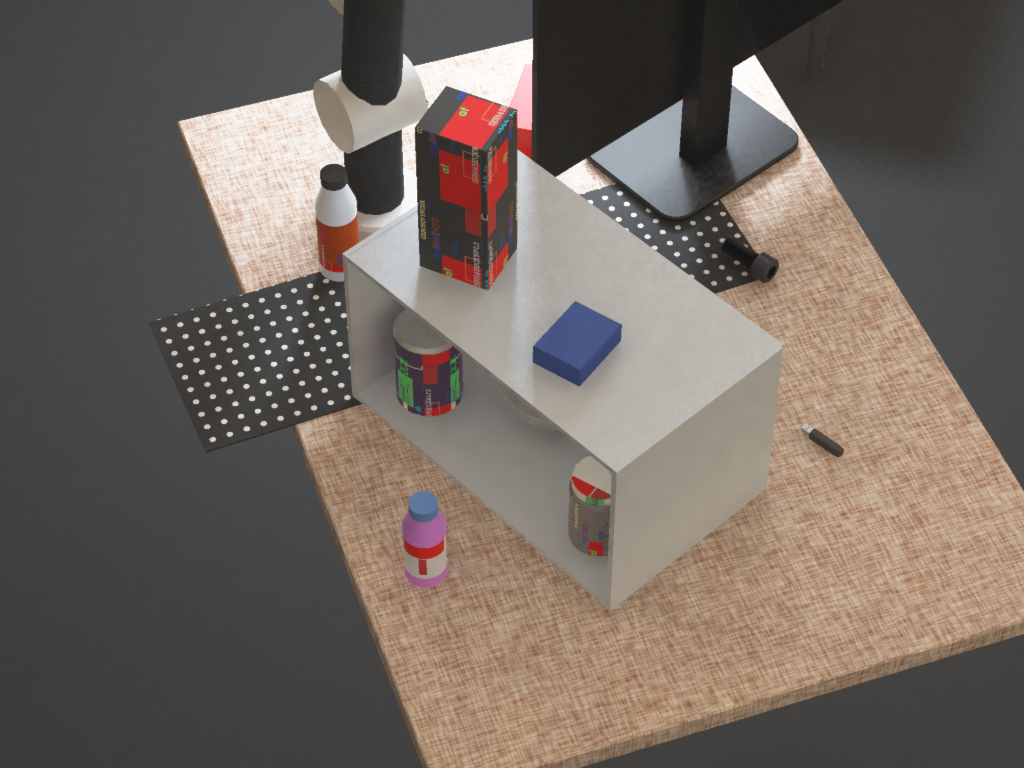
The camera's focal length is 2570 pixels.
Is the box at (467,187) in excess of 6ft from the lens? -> yep
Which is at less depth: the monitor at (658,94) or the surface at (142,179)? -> Pretty sure it's the monitor at (658,94).
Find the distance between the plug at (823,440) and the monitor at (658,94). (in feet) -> Somewhere around 1.5ft.
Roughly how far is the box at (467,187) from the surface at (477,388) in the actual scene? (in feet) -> Somewhere around 1.2ft.
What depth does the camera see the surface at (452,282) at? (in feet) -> It's roughly 8.6ft from the lens.
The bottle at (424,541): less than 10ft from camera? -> yep
